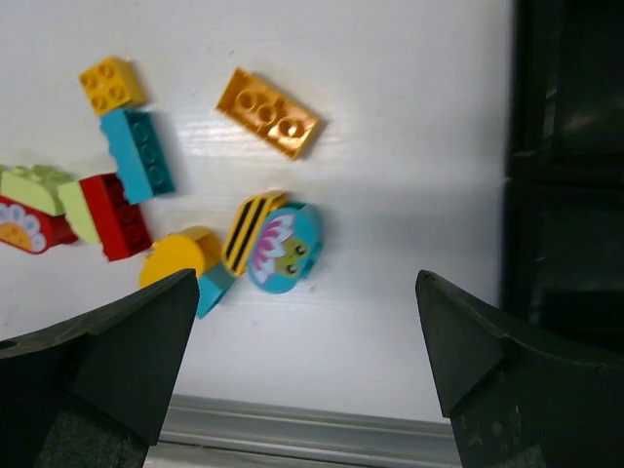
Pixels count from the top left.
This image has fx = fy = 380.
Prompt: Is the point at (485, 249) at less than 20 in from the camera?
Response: yes

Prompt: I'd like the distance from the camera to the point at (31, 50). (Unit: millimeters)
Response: 288 mm

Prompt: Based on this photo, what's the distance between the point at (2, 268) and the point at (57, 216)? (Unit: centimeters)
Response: 10.5 cm

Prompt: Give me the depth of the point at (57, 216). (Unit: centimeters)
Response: 29.1 cm

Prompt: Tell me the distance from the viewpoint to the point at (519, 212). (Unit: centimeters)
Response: 22.4 cm

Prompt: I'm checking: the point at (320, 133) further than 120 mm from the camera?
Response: yes

